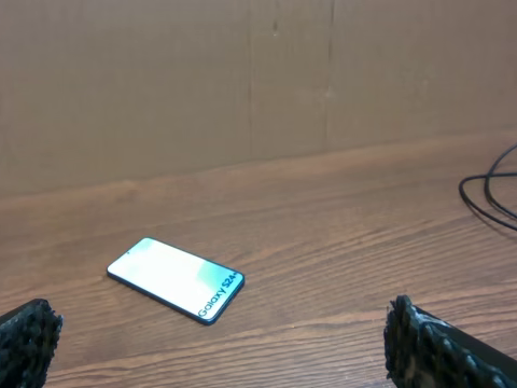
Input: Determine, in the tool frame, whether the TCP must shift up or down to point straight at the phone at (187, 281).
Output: down
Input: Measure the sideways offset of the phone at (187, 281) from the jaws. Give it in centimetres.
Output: left by 4.3 cm
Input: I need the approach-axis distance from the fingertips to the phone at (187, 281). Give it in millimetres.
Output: approx. 238 mm
